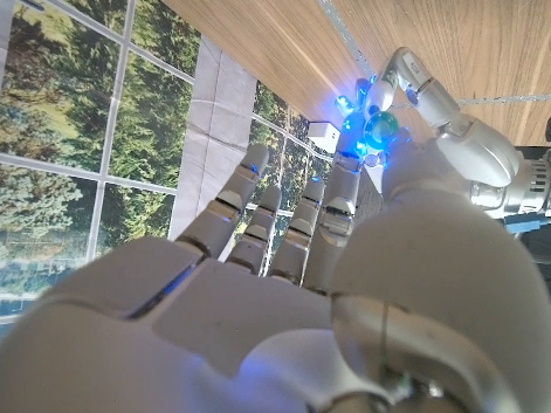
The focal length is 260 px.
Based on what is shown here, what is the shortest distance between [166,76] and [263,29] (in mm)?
189

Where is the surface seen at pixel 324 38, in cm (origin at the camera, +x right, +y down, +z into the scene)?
(8.3, -25.6, 43.5)

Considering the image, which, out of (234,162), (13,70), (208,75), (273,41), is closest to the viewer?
(13,70)

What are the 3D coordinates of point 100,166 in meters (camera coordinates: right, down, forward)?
(-0.273, -0.057, 0.443)

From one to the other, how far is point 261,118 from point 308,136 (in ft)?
0.640

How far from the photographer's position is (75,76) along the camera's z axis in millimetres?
411

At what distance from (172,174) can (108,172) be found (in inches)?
4.03

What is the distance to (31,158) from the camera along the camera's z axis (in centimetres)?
38.9

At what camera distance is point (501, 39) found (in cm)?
33.2

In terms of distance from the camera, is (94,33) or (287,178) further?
(287,178)

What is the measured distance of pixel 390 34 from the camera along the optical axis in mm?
384

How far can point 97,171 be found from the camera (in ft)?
1.448

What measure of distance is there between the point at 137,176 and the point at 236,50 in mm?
300

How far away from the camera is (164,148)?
19.98 inches

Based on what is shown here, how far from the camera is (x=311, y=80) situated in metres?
0.570

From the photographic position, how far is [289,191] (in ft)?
2.526

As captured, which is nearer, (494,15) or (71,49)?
(494,15)

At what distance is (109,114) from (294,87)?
376 mm

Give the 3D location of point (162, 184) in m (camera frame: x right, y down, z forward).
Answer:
(-0.207, -0.037, 0.510)

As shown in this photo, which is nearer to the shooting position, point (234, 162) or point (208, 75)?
point (208, 75)

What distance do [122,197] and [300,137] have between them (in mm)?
490

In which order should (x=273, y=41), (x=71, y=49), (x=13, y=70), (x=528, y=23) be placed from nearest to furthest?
(x=528, y=23) < (x=13, y=70) < (x=71, y=49) < (x=273, y=41)

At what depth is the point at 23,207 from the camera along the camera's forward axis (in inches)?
15.28
